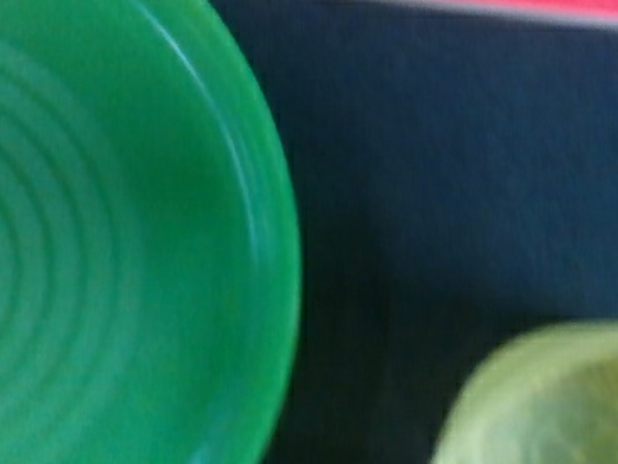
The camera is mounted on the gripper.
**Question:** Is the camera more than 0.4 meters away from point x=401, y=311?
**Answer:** no

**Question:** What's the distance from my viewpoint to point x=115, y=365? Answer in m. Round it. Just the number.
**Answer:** 0.23

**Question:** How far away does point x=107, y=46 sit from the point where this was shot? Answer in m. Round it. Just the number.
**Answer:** 0.23

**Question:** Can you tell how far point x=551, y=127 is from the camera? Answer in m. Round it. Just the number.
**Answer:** 0.22

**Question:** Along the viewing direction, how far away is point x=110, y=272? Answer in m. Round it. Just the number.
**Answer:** 0.23

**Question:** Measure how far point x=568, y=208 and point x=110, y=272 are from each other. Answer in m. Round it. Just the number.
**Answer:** 0.10

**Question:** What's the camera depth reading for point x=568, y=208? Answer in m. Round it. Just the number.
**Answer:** 0.22

